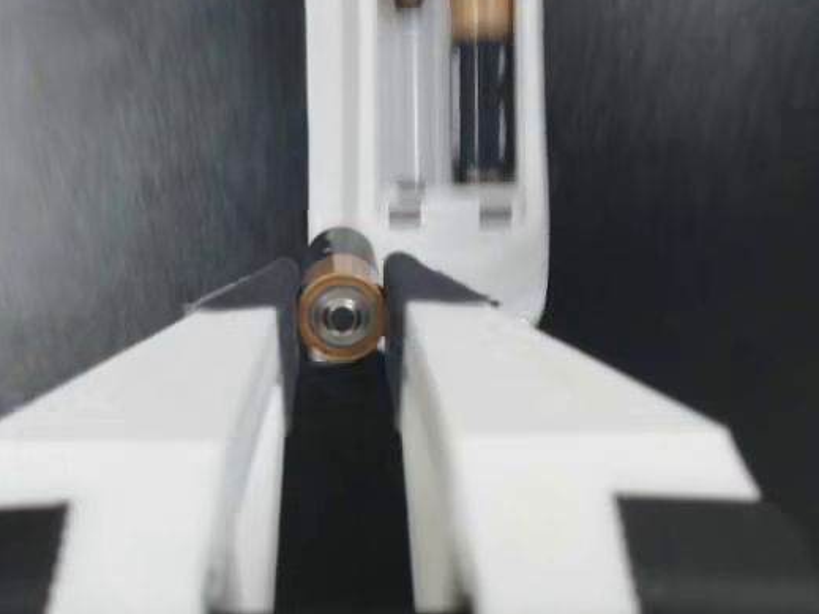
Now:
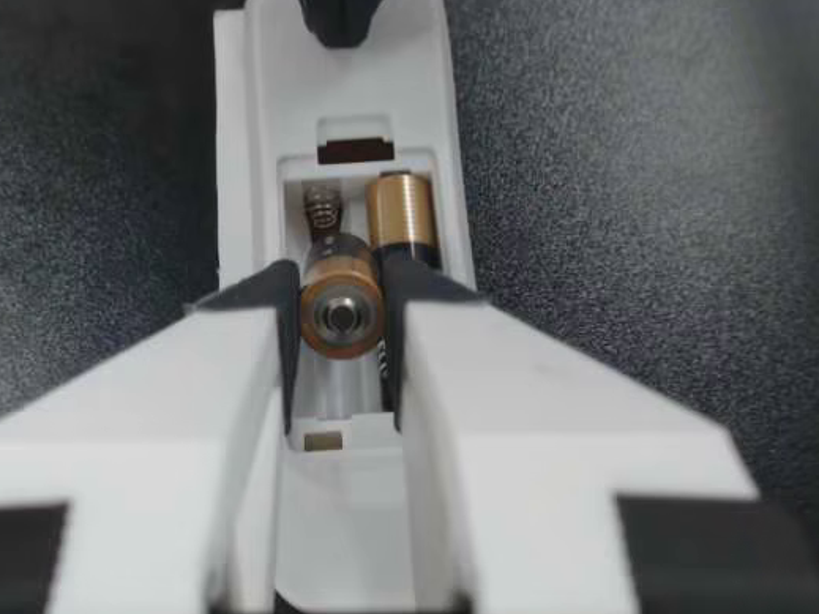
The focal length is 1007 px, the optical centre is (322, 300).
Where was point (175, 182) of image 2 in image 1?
out of view
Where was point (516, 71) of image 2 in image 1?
out of view
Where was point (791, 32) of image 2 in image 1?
out of view
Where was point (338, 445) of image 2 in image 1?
[416, 213]
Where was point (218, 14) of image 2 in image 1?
out of view
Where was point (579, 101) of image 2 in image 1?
out of view
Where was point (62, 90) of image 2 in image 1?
out of view
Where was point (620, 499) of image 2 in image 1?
on the gripper
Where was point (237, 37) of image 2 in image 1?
out of view
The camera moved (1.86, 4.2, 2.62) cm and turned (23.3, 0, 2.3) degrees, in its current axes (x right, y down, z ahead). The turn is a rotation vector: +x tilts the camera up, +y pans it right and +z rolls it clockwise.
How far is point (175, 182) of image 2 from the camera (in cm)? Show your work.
In image 1: out of view, so can't triangulate
Depth ≈ 23.2 cm
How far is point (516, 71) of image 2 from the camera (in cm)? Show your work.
In image 1: out of view, so can't triangulate
Depth ≈ 24.3 cm
